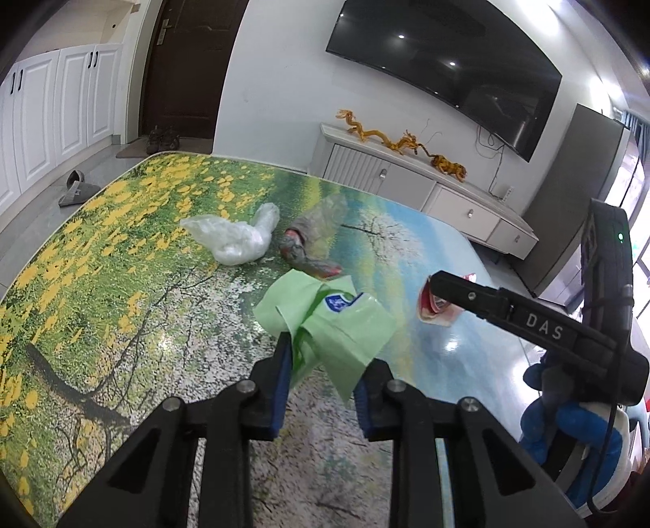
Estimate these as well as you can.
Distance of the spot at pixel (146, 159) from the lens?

It's roughly 30.2 cm from the lens.

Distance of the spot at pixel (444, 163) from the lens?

It's roughly 121.2 cm from the lens.

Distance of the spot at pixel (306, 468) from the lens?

It's roughly 10.6 cm from the lens.

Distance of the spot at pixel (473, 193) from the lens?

It's roughly 118.8 cm from the lens.

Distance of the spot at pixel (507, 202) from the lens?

It's roughly 154.0 cm from the lens.

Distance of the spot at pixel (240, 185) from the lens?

It's roughly 30.6 cm from the lens.

